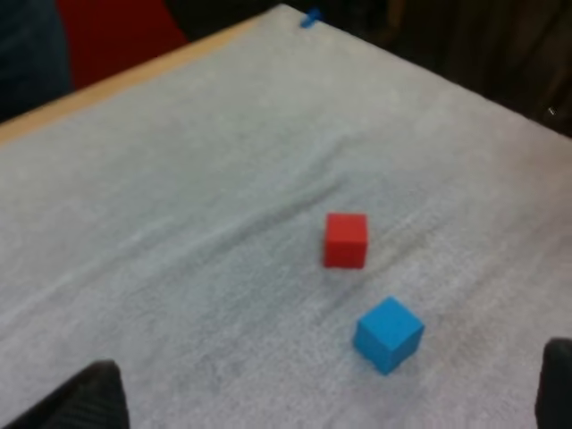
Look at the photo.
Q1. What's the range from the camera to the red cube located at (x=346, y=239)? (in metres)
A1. 0.537 m

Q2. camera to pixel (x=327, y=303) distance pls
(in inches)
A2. 21.2 in

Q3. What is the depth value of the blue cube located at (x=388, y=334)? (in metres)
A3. 0.457 m

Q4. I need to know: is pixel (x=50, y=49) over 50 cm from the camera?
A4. yes

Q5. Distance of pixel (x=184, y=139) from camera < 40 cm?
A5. no

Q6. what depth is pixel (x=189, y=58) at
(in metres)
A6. 0.908 m

